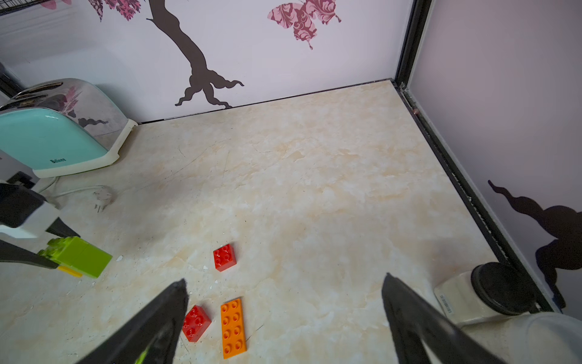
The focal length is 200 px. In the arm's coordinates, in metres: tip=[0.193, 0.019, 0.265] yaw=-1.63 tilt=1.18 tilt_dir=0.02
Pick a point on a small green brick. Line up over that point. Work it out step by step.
Small green brick: at (69, 252)
Where the gripper would land: (318, 340)
Offset right in the picture ≈ -0.319 m
Offset up in the picture ≈ 0.079 m
Picture right, in the arm's axes = (cos(yaw), sin(yaw)) = (cos(-1.63), sin(-1.63)) = (-0.059, -0.998)
Picture up, in the arm's axes = (-sin(yaw), cos(yaw)) = (0.998, -0.059)
Move = offset right × picture right + offset up × picture up = -0.319 × (-0.059, -0.998) + 0.079 × (0.998, -0.059) = (0.098, 0.314) m
New position = tip + move = (0.193, 0.019) + (0.098, 0.314) = (0.291, 0.333) m
Distance to move = √(0.098² + 0.314²) = 0.329 m
Lined up before moving (within 0.02 m)? 0.329 ≥ 0.02, so no
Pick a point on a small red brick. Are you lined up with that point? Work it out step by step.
Small red brick: at (197, 321)
Where the gripper would land: (318, 340)
Offset right in the picture ≈ -0.177 m
Offset up in the picture ≈ 0.020 m
Picture right, in the arm's axes = (cos(yaw), sin(yaw)) = (cos(-1.63), sin(-1.63)) = (-0.059, -0.998)
Picture up, in the arm's axes = (-sin(yaw), cos(yaw)) = (0.998, -0.059)
Move = offset right × picture right + offset up × picture up = -0.177 × (-0.059, -0.998) + 0.020 × (0.998, -0.059) = (0.030, 0.175) m
New position = tip + move = (0.193, 0.019) + (0.030, 0.175) = (0.223, 0.194) m
Distance to move = √(0.030² + 0.175²) = 0.178 m
Lined up (within 0.02 m)? 0.178 ≥ 0.02, so no
